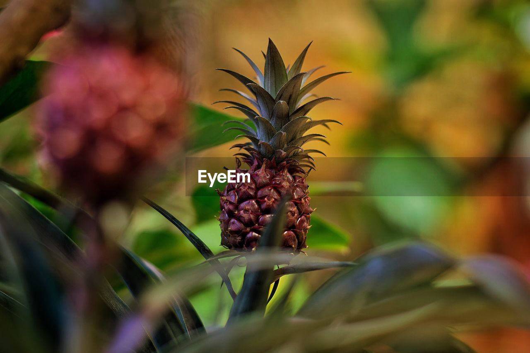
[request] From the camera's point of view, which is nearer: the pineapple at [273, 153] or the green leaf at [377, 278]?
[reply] green leaf
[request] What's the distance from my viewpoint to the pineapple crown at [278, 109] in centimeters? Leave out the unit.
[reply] 54
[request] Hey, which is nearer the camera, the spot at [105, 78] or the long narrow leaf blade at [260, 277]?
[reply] long narrow leaf blade at [260, 277]
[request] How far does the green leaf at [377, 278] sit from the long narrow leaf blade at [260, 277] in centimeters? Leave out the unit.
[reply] 8
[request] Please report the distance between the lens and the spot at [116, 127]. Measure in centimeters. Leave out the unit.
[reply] 66
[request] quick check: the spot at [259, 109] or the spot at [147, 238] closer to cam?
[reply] spot at [259, 109]
